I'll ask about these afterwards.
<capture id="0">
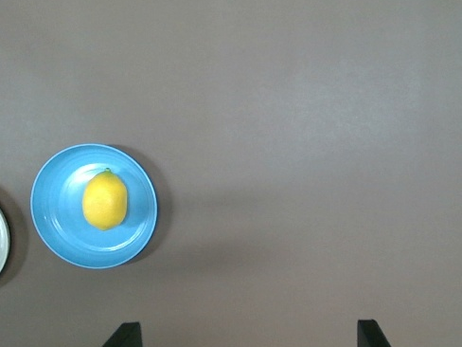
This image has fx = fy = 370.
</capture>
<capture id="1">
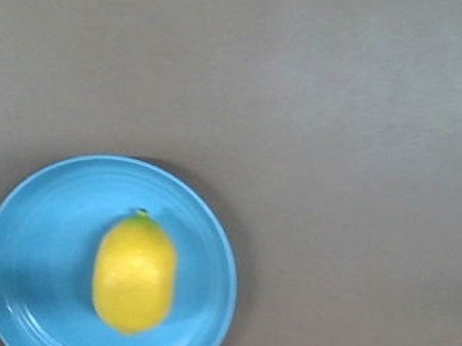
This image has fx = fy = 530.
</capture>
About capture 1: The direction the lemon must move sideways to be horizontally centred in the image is right.
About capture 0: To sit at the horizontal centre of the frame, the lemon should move right.
